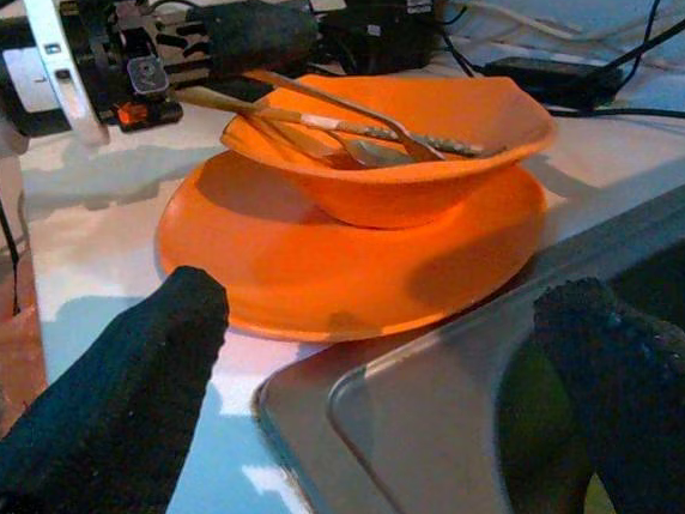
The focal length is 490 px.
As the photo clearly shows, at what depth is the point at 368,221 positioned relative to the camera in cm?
26.9

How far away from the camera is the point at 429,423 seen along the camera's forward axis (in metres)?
0.172

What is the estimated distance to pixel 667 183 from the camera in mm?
331

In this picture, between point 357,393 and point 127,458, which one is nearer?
point 127,458

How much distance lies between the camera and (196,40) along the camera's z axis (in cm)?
22.7

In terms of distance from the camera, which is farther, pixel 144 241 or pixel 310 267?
pixel 144 241

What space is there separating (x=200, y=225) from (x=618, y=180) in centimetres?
28.9

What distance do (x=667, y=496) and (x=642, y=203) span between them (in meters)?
0.293

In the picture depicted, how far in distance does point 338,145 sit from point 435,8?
44.6 cm

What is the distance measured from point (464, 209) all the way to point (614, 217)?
0.312 ft

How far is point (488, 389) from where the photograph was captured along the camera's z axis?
18.6cm

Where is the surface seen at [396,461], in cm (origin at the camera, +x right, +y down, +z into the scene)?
(1.8, 6.8, 15.9)

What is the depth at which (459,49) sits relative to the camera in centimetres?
63.1

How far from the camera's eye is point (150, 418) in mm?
69

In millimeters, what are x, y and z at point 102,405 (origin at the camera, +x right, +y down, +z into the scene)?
(-31, 19, 62)

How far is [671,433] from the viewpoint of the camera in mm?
64

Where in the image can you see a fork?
[358, 113]

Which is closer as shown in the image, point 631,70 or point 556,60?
point 631,70
